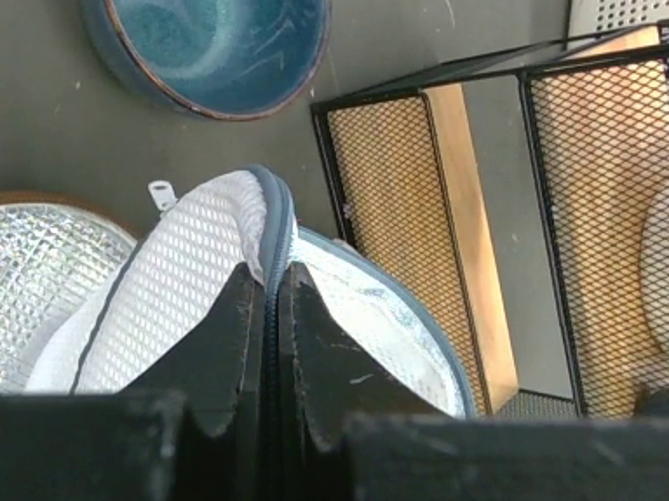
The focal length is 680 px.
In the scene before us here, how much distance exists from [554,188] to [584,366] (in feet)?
0.34

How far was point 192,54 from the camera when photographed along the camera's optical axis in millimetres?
373

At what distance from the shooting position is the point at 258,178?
0.17 metres

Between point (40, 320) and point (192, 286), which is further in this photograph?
point (40, 320)

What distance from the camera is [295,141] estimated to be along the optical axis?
447mm

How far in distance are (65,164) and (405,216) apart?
0.21 metres

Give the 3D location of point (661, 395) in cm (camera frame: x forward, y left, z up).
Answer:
(41.2, -18.4, -8.2)

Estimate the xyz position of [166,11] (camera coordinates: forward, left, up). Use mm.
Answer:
(362, 93, 133)

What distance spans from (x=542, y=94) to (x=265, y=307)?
0.889 ft

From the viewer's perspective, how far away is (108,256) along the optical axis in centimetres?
32.2

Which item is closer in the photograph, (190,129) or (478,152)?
(190,129)

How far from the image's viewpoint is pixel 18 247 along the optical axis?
11.58 inches

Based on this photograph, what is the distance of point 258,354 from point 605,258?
33.4cm

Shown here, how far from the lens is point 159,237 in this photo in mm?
191

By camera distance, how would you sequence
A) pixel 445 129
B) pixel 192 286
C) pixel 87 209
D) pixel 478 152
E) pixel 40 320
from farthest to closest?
pixel 478 152 > pixel 445 129 > pixel 87 209 > pixel 40 320 > pixel 192 286

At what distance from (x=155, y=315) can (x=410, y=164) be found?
26.3cm

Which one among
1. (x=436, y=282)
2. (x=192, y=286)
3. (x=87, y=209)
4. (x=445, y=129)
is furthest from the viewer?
(x=445, y=129)

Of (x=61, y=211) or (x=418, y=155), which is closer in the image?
(x=61, y=211)

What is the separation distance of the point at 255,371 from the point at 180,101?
24.5 cm

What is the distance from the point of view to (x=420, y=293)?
45.1 centimetres

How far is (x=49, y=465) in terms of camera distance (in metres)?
0.03

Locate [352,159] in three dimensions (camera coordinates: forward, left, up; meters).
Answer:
(0.446, -0.011, 0.060)

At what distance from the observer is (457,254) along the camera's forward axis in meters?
0.41
